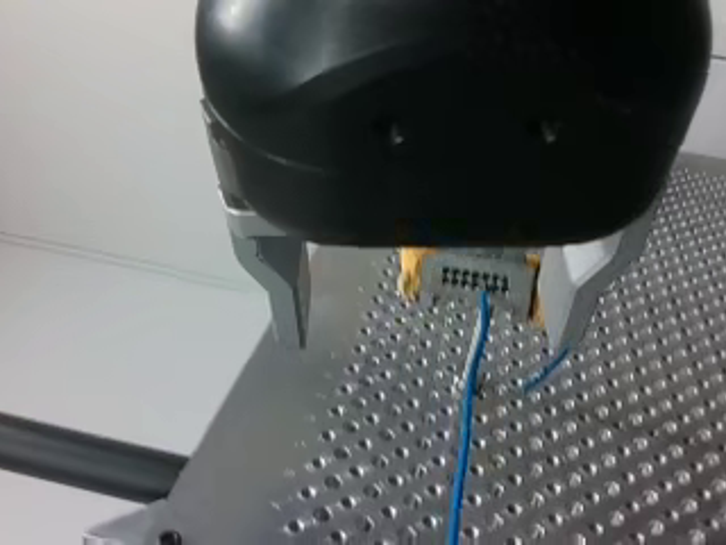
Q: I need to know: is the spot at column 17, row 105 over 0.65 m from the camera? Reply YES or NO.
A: YES.
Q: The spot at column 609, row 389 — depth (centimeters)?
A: 43.0 cm.
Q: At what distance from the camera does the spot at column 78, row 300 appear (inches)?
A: 61.7 in.
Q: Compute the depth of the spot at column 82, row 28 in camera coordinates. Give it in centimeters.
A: 139.7 cm.
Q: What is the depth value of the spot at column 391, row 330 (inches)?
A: 17.9 in.
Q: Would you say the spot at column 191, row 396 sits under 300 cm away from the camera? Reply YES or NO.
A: YES.
